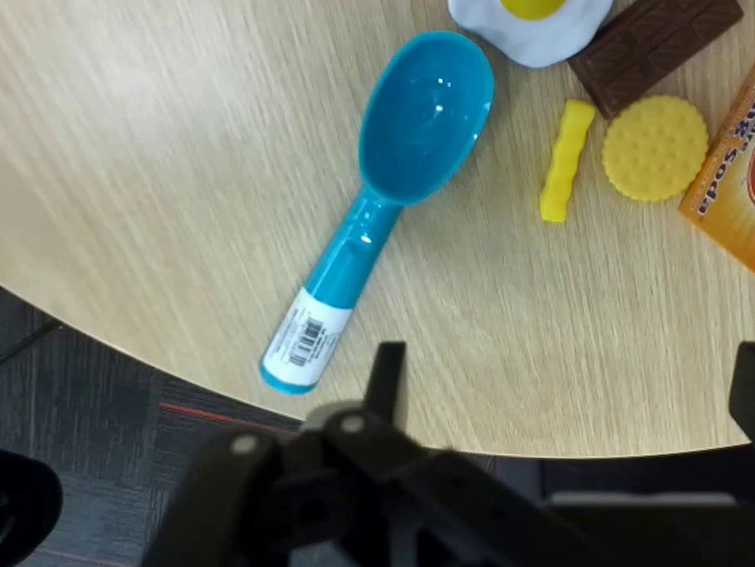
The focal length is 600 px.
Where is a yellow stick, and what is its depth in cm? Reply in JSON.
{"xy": [567, 162], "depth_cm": 26.9}
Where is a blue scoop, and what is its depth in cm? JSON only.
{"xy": [425, 113], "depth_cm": 25.3}
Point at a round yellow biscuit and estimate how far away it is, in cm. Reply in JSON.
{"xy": [655, 148], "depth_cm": 27.2}
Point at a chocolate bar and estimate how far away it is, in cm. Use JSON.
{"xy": [652, 48], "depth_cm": 25.4}
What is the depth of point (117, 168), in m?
0.274
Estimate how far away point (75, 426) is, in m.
1.184
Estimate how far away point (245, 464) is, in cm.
10.1
